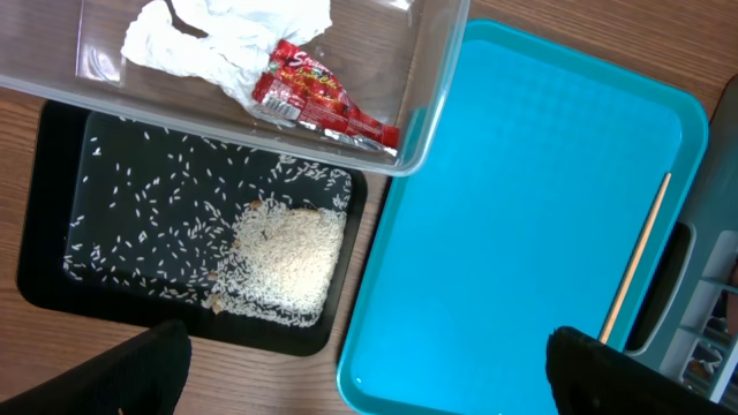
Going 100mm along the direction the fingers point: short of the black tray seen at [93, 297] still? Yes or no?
Yes.

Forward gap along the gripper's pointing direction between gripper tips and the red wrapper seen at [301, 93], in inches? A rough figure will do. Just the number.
10

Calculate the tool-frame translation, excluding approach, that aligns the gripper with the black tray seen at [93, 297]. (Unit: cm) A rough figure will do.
left by 26, down by 16

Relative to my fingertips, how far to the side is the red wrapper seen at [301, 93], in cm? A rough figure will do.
left by 6

